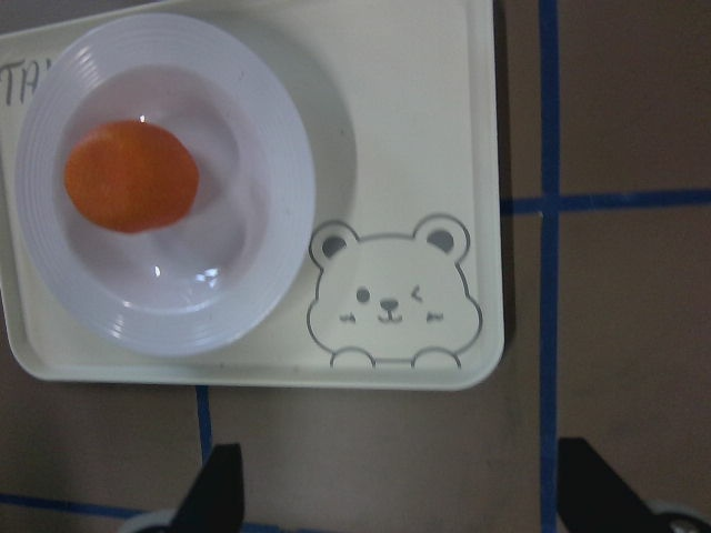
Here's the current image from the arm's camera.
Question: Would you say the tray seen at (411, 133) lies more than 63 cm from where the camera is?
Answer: No.

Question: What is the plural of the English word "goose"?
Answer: Geese

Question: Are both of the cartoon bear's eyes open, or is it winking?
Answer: The bear is winking, with one eye open and the other shut.

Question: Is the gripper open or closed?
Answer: The gripper is open, with its two fingers wide apart.

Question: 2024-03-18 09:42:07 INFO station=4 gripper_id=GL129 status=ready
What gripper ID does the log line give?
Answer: The gripper ID in the log line is GL129.

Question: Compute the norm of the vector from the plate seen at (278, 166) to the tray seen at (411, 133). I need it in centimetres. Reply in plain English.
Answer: The direct distance between the plate seen at (278, 166) and the tray seen at (411, 133) works out to 8.6 cm.

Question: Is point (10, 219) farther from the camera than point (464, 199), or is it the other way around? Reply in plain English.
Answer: Of point (10, 219) and point (464, 199), the one with the larger depth is point (10, 219).

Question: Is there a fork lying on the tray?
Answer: No, there isn't.

